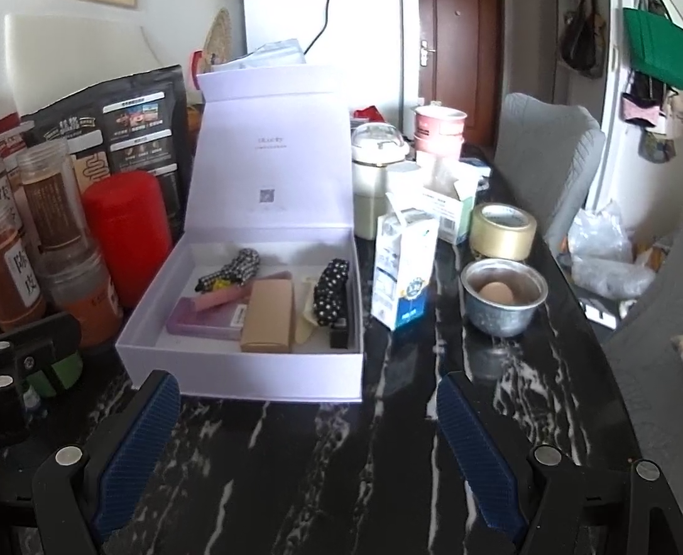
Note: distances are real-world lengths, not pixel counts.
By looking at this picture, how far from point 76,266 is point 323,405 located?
0.276m

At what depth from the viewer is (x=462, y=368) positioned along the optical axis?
14.46 inches

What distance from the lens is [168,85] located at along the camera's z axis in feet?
1.434

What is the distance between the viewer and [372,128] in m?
0.517

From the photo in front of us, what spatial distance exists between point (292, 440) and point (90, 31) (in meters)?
0.698

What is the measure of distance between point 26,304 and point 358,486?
1.098 ft

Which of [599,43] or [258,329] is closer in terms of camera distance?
[258,329]

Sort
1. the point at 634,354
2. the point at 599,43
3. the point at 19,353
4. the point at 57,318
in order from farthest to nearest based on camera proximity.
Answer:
1. the point at 599,43
2. the point at 634,354
3. the point at 57,318
4. the point at 19,353

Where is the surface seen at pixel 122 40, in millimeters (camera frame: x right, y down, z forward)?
(-407, -452, 547)

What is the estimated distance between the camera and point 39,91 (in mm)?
386

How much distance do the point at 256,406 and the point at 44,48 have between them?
58.8 cm

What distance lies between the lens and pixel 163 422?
98 mm

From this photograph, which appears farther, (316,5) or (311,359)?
(316,5)

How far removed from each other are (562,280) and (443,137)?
283 mm

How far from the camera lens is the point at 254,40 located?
973mm

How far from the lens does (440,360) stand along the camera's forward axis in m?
0.377

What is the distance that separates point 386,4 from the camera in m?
0.886

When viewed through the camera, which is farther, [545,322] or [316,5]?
[316,5]

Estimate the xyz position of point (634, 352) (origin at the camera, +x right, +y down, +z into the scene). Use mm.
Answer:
(446, 115, 456)

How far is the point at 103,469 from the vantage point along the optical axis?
66 mm

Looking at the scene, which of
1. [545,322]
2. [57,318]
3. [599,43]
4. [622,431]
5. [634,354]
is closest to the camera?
[57,318]

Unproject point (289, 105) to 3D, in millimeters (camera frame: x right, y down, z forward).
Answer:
(-74, -256, 532)

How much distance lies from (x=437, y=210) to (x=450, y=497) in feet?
1.361
